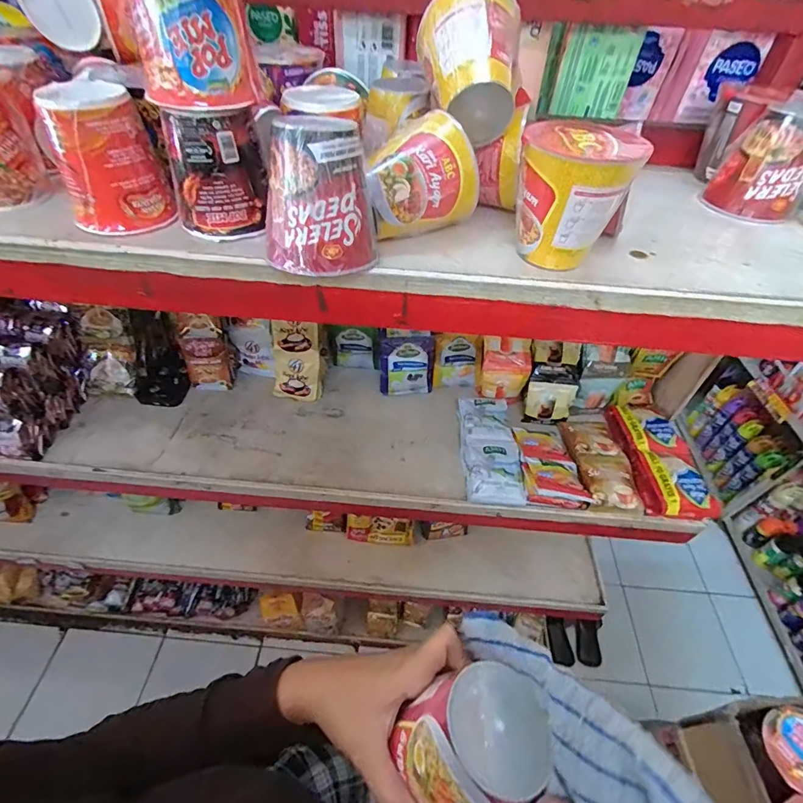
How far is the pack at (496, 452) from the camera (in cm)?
72.9
